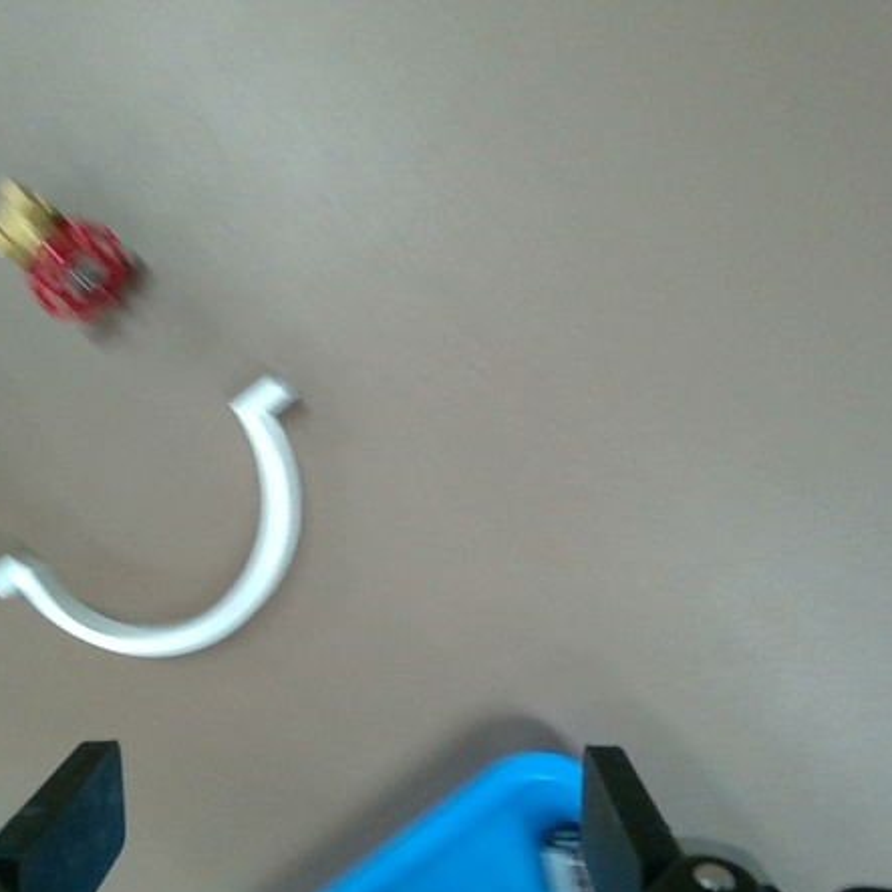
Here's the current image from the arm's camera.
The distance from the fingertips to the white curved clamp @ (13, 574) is 320 mm.
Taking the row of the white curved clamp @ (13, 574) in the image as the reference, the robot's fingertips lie below it.
